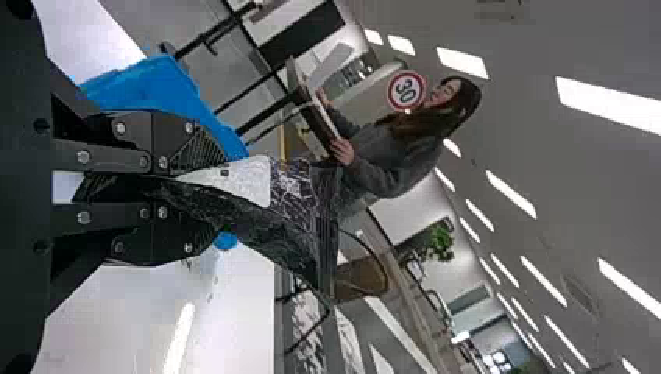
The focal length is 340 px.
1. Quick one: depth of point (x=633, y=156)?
About 261.1 cm
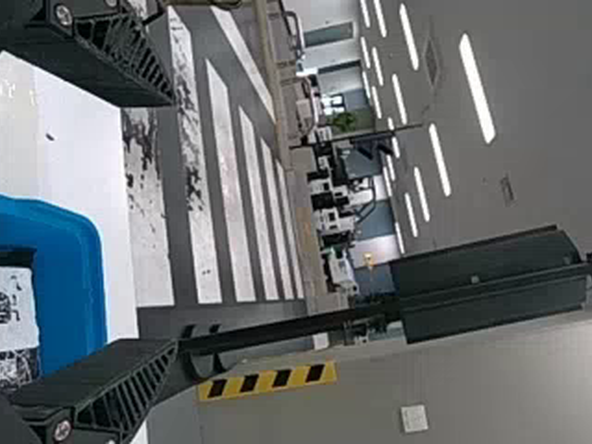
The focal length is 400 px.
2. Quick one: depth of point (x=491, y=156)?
About 407.8 cm
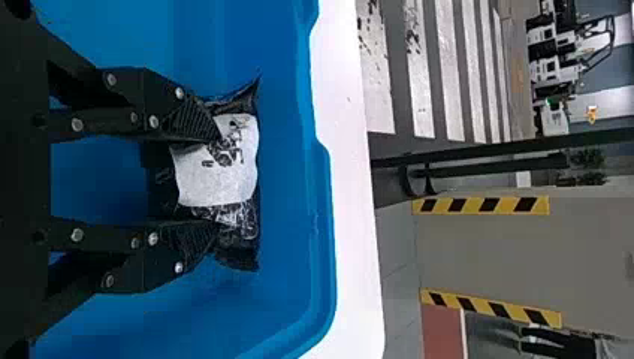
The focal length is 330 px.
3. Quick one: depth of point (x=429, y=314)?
About 228.0 cm
